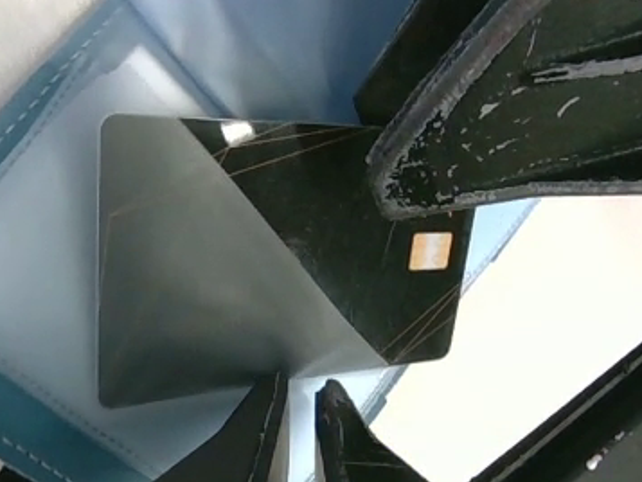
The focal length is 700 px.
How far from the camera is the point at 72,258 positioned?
127 mm

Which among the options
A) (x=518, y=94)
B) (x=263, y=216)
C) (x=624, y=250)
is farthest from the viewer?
(x=624, y=250)

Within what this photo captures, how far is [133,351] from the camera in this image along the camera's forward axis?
0.428ft

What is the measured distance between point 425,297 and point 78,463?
8.3cm

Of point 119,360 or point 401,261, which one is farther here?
point 401,261

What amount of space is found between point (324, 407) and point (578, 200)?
0.11 metres

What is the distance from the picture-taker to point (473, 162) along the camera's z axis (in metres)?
0.12

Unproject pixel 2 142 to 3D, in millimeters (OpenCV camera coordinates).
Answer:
(-56, -17, 123)

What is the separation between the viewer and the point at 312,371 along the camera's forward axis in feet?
0.49

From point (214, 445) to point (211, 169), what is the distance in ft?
0.17

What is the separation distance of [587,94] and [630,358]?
0.13 m

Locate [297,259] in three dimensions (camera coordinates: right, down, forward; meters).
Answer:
(-0.005, 0.004, 0.142)

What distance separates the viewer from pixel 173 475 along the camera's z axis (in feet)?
0.29

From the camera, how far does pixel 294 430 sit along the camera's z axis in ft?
0.50

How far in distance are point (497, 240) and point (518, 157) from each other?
2.57 inches

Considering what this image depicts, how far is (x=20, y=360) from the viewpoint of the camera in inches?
4.89

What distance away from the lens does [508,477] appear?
19.8 cm

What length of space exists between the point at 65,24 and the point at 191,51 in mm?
23

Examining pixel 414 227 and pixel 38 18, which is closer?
pixel 38 18

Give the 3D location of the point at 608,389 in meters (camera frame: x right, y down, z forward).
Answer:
(0.088, 0.046, 0.215)

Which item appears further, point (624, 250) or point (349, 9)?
point (624, 250)

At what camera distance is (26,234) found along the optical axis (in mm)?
124

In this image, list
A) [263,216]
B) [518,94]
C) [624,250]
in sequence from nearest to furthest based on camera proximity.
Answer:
[518,94] → [263,216] → [624,250]
